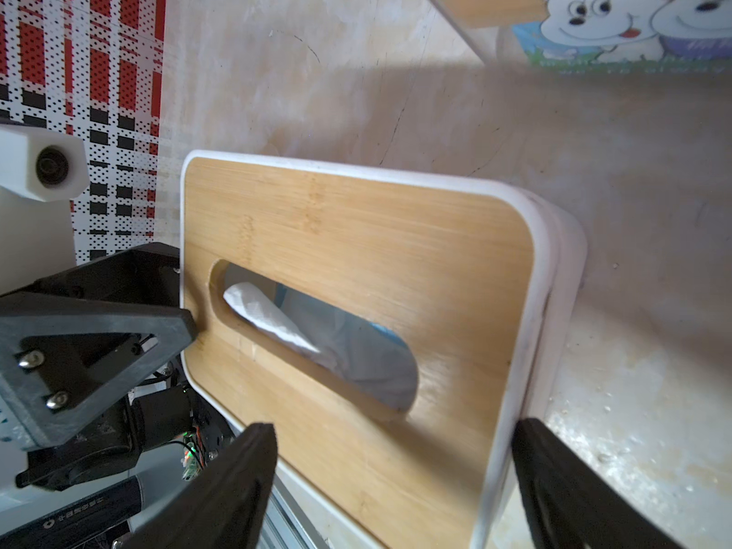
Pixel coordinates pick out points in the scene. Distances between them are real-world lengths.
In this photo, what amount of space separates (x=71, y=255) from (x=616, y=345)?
0.952 feet

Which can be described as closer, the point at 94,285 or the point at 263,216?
the point at 263,216

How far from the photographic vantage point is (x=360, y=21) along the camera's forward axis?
221 millimetres

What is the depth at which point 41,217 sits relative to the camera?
18.0 centimetres

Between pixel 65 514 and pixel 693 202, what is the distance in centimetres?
96.8

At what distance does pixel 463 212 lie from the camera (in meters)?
0.082

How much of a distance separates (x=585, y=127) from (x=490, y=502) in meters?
0.146

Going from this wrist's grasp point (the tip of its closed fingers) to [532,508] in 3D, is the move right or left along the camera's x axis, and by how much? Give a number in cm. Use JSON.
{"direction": "right", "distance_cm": 3.9}

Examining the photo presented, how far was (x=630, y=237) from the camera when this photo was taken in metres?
0.122

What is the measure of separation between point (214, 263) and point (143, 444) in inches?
13.69

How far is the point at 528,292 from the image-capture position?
74mm

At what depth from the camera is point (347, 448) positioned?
0.384 ft

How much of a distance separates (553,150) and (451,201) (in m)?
0.095

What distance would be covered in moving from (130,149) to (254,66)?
1.267 feet

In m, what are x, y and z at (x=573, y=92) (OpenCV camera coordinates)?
(0.096, -0.079, 0.134)

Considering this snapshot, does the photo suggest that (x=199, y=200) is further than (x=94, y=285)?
No

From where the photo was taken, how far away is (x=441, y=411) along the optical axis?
0.091m

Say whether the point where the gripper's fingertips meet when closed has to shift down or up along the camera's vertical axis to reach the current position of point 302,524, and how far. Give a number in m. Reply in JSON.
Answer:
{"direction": "down", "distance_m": 0.169}

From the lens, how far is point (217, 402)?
17.5 cm

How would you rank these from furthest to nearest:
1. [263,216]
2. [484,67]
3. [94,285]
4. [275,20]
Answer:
[275,20]
[94,285]
[484,67]
[263,216]

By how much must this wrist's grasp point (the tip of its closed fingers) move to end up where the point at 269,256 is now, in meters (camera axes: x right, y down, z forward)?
(-0.049, -0.056, 0.040)

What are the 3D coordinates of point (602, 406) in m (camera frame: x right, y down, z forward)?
(0.107, 0.056, 0.132)

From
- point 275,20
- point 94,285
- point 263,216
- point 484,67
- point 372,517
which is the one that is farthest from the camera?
point 275,20

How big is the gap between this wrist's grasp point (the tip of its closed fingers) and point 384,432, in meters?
0.010

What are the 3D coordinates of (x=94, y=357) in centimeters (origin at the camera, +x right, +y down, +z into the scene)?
(-14.4, 4.1, 17.7)

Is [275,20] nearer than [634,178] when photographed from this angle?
No

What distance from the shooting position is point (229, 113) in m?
0.364
